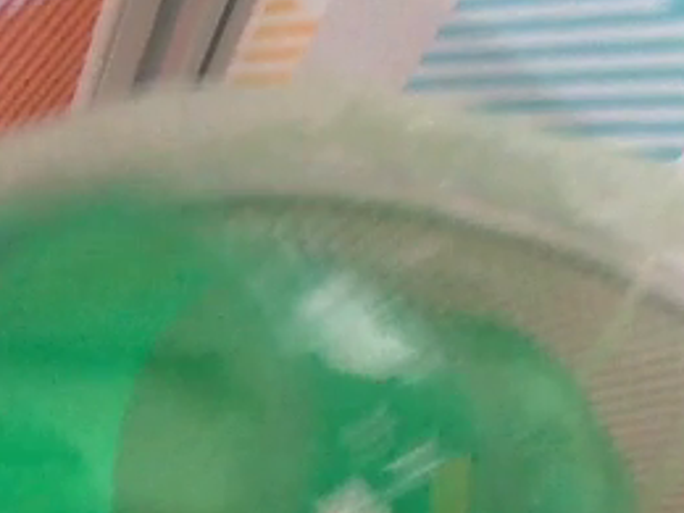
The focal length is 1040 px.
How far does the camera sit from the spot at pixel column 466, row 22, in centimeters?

34.7

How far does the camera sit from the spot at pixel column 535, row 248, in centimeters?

17.5

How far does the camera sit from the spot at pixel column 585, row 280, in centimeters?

17.9

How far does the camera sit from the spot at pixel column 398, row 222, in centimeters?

16.6

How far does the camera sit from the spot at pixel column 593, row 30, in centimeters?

32.5

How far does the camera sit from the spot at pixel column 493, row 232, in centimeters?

17.2

